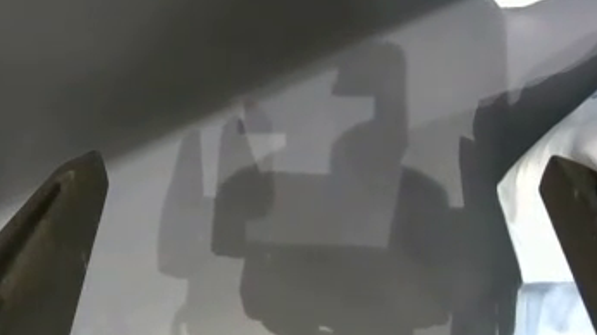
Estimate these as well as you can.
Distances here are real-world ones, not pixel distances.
line length pixel x=282, y=7 to pixel x=254, y=30	1.5 cm
pixel x=401, y=64 distance to camera	22.9 cm
pixel x=254, y=30 z-depth	24.5 cm
3D distance between pixel x=150, y=161 and pixel x=401, y=64	11.0 cm
pixel x=178, y=85 camera distance	24.6 cm
pixel x=404, y=185 observed depth	21.7 cm
